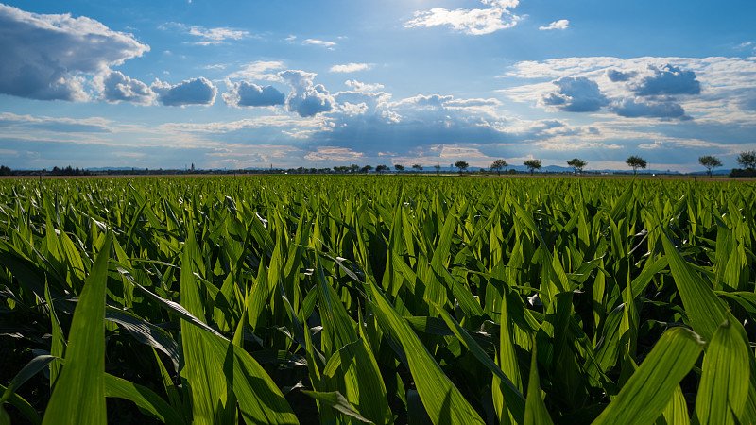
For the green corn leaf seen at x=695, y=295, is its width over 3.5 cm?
Yes.
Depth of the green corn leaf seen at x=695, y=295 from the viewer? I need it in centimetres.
Close to 99.8 cm.
